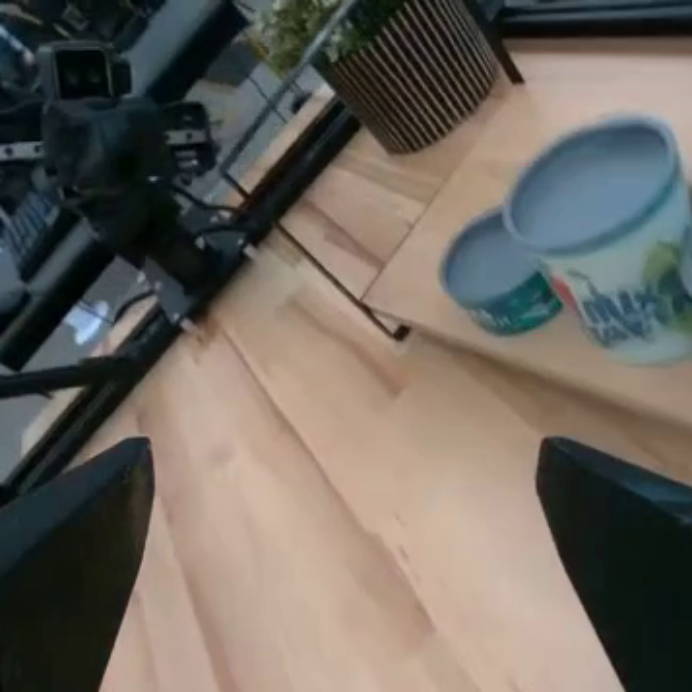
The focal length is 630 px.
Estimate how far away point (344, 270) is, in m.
0.570
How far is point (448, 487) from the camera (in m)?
0.365
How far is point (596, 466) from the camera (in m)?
0.091
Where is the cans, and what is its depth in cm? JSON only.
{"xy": [611, 252], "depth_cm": 22.4}
